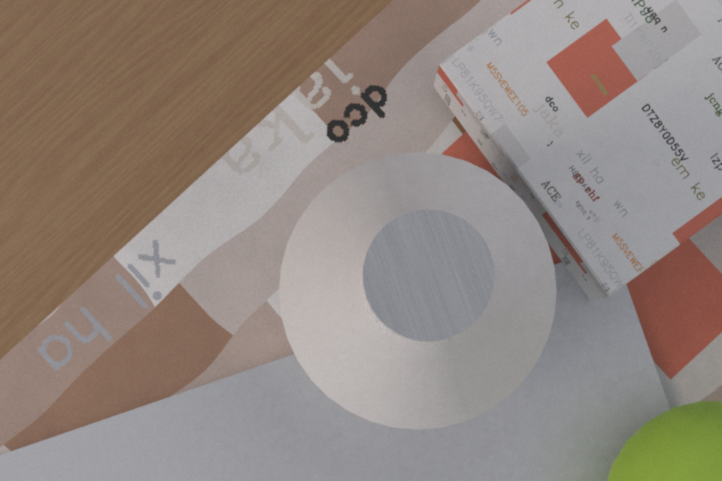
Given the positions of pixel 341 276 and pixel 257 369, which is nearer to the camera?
pixel 341 276

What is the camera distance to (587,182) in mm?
797

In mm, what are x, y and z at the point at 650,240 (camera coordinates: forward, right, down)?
(796, 94, 0)

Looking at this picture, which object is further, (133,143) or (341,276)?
(133,143)

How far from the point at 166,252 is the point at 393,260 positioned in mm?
313

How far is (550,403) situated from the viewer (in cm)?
85.7

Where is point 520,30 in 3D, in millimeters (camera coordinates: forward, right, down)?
(799, 52, -68)

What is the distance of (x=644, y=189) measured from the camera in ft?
2.61

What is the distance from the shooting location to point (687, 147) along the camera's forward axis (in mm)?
797

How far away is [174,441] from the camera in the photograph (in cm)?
85.7

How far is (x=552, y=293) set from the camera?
67.0cm

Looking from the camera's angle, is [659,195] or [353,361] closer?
[353,361]

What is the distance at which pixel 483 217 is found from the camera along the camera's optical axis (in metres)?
0.64

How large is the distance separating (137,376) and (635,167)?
192 mm

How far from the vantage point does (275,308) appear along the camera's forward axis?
86.1 centimetres

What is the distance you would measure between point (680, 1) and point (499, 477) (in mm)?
179

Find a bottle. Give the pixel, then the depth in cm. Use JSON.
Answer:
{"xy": [417, 291], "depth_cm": 55.8}

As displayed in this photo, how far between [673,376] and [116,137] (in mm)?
937
